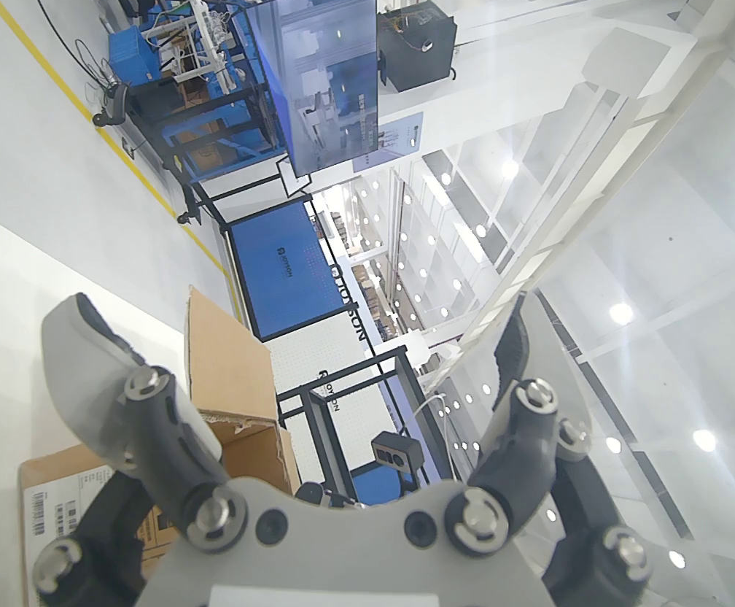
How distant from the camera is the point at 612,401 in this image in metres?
5.306

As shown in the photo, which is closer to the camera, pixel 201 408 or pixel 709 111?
pixel 201 408

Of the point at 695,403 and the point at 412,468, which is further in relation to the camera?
the point at 695,403

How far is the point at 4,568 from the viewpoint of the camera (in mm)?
228

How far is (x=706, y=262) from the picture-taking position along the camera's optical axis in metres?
3.781

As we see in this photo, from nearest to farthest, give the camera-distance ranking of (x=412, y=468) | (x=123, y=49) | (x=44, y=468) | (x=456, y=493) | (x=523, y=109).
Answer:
1. (x=456, y=493)
2. (x=44, y=468)
3. (x=412, y=468)
4. (x=123, y=49)
5. (x=523, y=109)

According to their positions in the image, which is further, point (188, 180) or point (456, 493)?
point (188, 180)

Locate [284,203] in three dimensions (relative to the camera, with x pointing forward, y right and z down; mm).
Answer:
(4083, -993, -1193)

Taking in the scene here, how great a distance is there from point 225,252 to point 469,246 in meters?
3.934

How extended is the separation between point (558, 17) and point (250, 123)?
10.492ft

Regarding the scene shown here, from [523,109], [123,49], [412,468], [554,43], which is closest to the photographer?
[412,468]

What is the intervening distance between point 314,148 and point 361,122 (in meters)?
0.442

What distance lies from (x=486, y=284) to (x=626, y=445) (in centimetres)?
304.1

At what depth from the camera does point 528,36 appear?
10.641ft

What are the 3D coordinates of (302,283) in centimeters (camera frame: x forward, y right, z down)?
(368.1, -68.5, -21.3)

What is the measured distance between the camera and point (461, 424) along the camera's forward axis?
6.515 metres

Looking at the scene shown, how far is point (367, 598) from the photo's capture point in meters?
0.052

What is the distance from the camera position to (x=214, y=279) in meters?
3.155

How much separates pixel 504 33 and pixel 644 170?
7.713 ft

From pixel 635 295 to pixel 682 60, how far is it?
2692 mm

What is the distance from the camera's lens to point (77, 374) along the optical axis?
0.074 m

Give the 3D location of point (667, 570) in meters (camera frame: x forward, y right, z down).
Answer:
(4.668, 4.073, 3.618)

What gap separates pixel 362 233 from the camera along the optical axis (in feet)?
19.678
